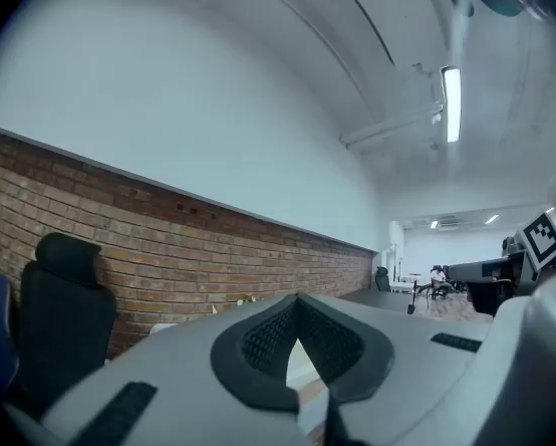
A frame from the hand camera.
From this vantage point, how far off is point (x=290, y=224)? Round it.
Answer: 1.05m
How do point (x=248, y=227) and point (x=393, y=195) compare, which is closer to the camera?
Answer: point (x=248, y=227)
Is point (x=271, y=122) nearer than 0.4m to the camera or not?
Answer: no
